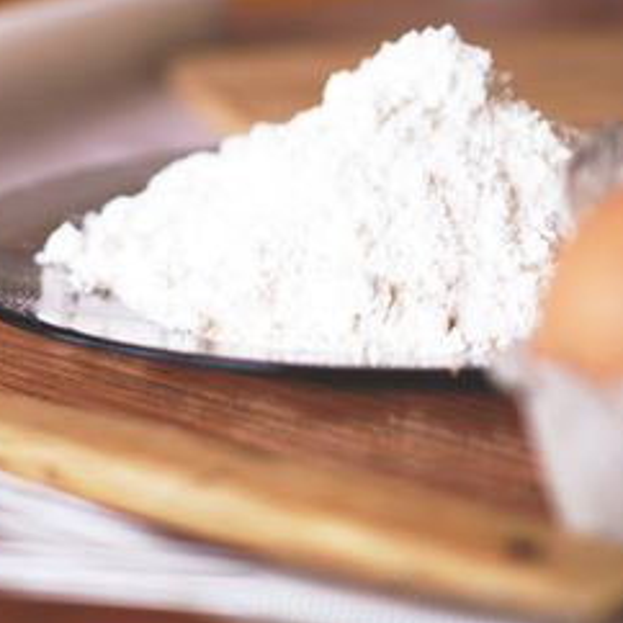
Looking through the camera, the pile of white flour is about 669 millimeters away.
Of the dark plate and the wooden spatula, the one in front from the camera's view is the wooden spatula.
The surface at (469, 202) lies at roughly 672 millimeters from the camera.
